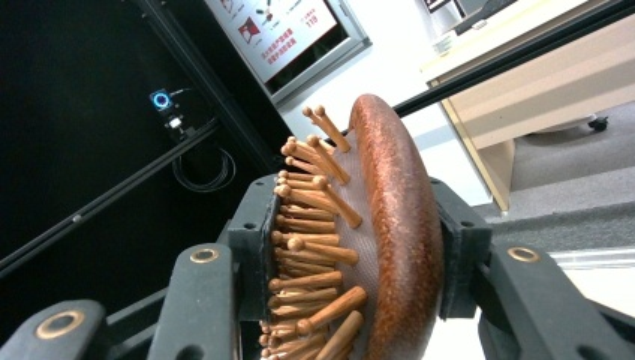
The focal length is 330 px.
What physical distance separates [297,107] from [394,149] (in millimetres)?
1546

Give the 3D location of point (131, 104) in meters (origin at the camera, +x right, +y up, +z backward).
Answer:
(-0.732, 0.297, -1.277)

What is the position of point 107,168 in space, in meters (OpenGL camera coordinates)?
(-0.762, 0.040, -1.177)

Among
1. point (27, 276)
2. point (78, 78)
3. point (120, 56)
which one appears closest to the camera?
point (27, 276)

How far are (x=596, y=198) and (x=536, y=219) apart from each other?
20.1 centimetres

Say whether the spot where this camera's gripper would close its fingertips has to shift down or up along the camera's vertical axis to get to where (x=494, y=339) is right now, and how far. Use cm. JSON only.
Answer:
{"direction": "down", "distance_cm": 2.9}

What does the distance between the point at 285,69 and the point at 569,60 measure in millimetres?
1064

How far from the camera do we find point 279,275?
8.9cm

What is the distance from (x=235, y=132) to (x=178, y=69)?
362 millimetres

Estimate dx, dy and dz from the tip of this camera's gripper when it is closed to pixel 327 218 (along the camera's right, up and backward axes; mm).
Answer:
(-6, -5, 14)

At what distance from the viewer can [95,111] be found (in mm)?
1186

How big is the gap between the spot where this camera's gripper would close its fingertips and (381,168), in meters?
0.037

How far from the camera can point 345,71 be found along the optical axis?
135.9 centimetres

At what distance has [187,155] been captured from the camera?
1.416 metres

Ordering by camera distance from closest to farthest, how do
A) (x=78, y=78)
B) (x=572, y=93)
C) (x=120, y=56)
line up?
1. (x=572, y=93)
2. (x=78, y=78)
3. (x=120, y=56)

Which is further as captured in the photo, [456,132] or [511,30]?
[456,132]

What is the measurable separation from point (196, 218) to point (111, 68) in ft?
2.199

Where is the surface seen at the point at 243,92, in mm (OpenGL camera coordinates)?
(-317, 378, -1409)

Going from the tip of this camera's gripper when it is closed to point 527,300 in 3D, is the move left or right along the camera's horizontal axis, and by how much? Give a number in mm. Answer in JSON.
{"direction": "right", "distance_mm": 29}

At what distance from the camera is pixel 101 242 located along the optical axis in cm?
112.2

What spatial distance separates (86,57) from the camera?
46.93 inches

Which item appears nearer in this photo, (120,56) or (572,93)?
(572,93)

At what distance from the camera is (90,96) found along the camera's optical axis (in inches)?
46.65

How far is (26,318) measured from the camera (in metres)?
0.955

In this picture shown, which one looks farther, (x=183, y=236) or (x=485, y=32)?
(x=183, y=236)

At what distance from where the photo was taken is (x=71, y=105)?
1.136m

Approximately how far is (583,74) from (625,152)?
1.638 ft
